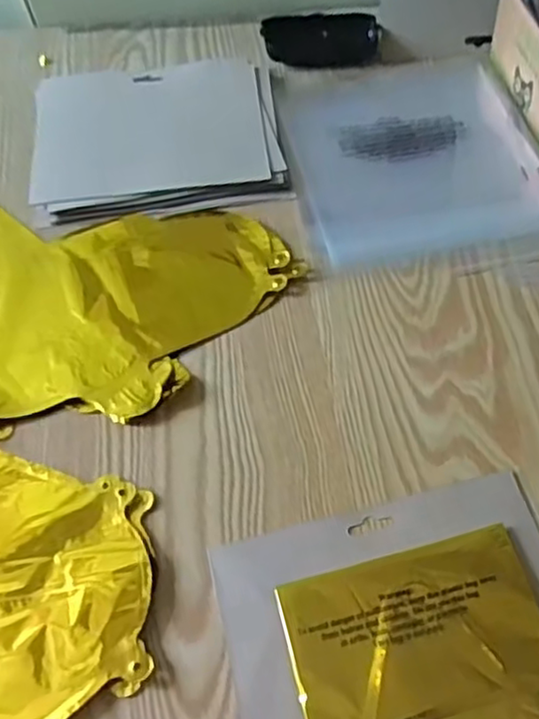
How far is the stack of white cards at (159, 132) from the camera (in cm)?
57.2
